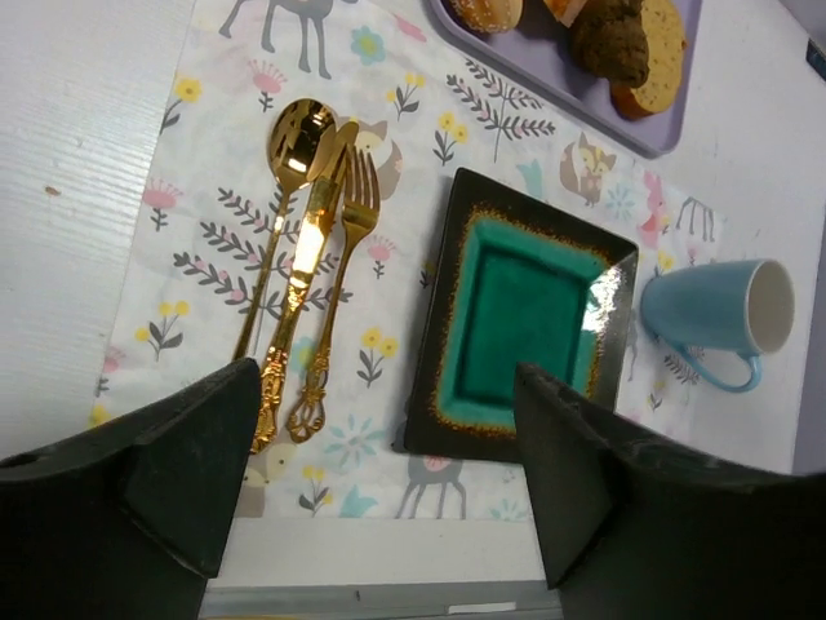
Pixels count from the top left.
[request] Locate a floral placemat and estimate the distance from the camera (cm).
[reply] (402, 195), 36 cm
